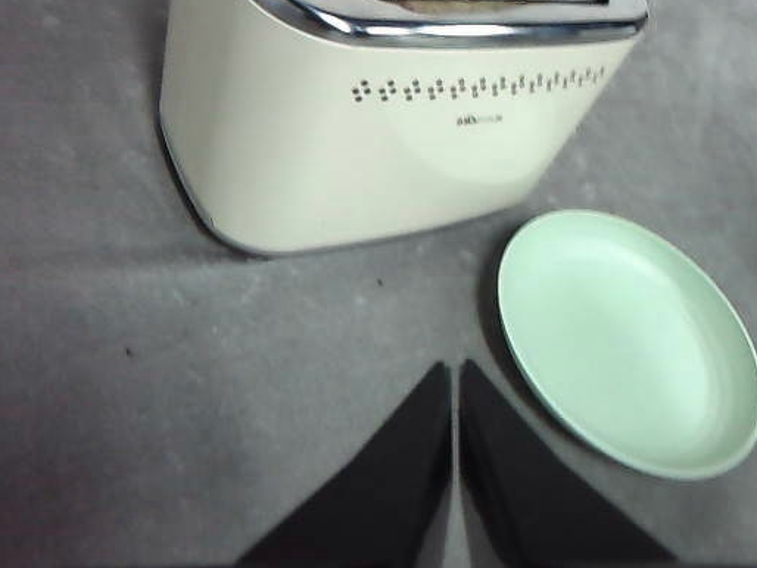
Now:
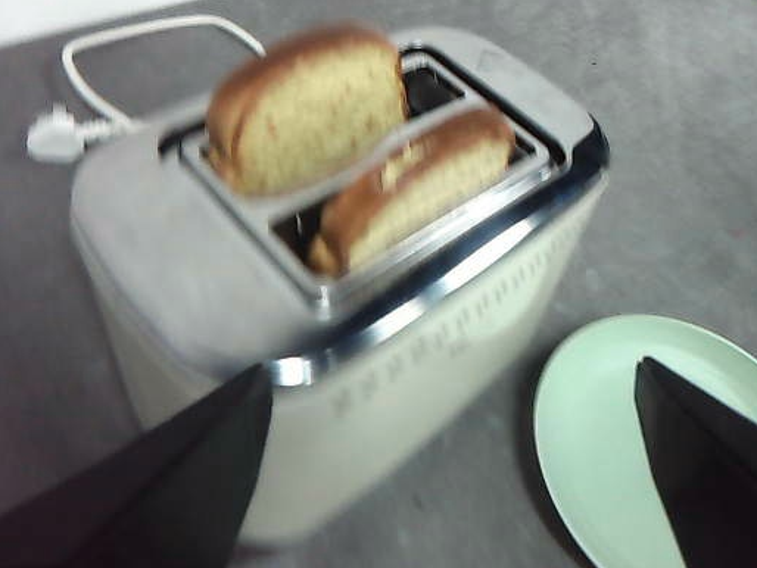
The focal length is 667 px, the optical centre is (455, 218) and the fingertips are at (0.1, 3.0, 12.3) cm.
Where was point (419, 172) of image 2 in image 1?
out of view
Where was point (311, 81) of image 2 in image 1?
out of view
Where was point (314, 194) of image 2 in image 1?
out of view
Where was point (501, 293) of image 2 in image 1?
[516, 89]
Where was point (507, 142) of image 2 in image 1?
out of view
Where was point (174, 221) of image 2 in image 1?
out of view
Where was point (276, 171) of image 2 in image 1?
out of view
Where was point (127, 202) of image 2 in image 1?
out of view
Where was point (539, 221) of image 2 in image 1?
[570, 31]
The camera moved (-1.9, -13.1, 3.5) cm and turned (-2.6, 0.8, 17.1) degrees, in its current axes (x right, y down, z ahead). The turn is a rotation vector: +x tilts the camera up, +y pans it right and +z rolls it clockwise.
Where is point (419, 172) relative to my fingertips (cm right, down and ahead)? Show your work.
In image 1: out of view, so can't triangulate
Depth: about 26.7 cm
Right of the camera = (x - centre x) * depth / focal length = (419 - 455) * 26.7 / 667 = -1.4 cm
Down from the camera = (y - centre y) * depth / focal length = (172 - 218) * 26.7 / 667 = -1.8 cm
From the fingertips = (right, down, depth) - fingertips = (-1.4, -1.8, 26.7) - (0.1, 3.0, 12.3) = (-1.5, -4.8, 14.4) cm
Between the fingers? no
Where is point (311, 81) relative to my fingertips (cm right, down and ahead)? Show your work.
In image 1: out of view, so can't triangulate
Depth: about 30.0 cm
Right of the camera = (x - centre x) * depth / focal length = (311 - 455) * 30.0 / 667 = -6.5 cm
Down from the camera = (y - centre y) * depth / focal length = (81 - 218) * 30.0 / 667 = -6.2 cm
From the fingertips = (right, down, depth) - fingertips = (-6.5, -6.2, 30.0) - (0.1, 3.0, 12.3) = (-6.6, -9.2, 17.7) cm
Between the fingers? no
